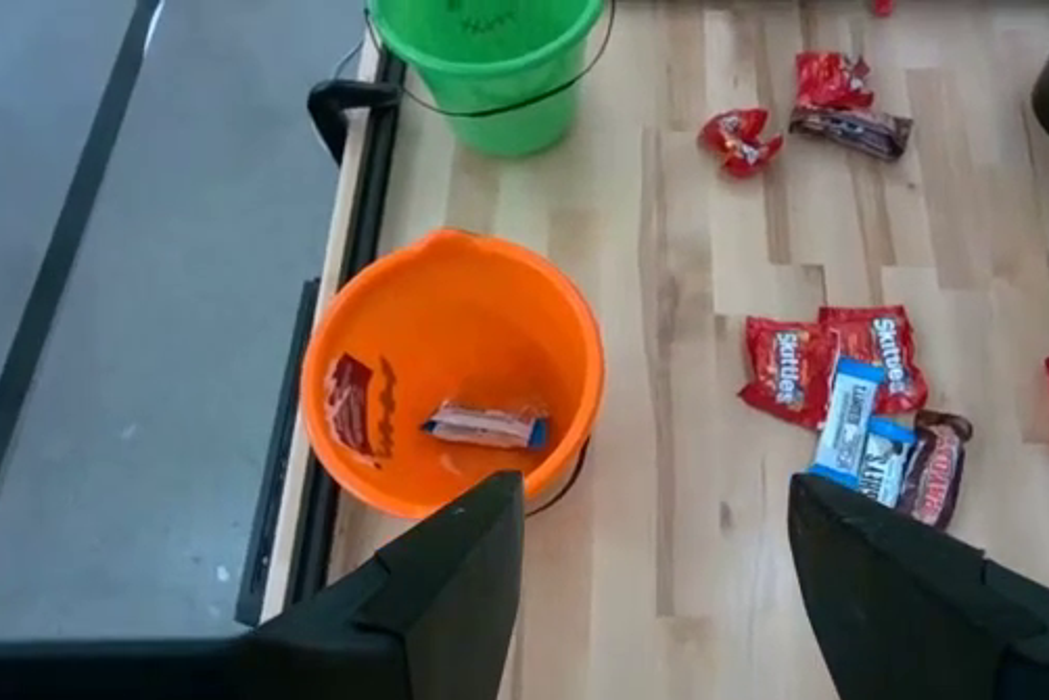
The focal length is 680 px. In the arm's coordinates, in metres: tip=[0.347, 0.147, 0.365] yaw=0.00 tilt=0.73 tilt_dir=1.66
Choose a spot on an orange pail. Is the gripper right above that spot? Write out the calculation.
Orange pail: at (454, 375)
Where the gripper would land: (657, 617)
Error right in the picture ≈ -0.142 m
Error up in the picture ≈ 0.164 m
Picture right, in the arm's axes = (cos(yaw), sin(yaw)) = (cos(0.00), sin(0.00)) = (1.000, 0.000)
Picture up, in the arm's axes = (-sin(yaw), cos(yaw)) = (0.000, 1.000)
Move = error right · picture right + error up · picture up = -0.142 · (1.000, 0.000) + 0.164 · (0.000, 1.000) = (-0.142, 0.164) m
New position = tip + move = (0.347, 0.147) + (-0.142, 0.164) = (0.205, 0.311) m
Distance to move = √((-0.142)² + 0.164²) = 0.217 m
Lined up (within 0.02 m)? 0.217 ≥ 0.02, so no
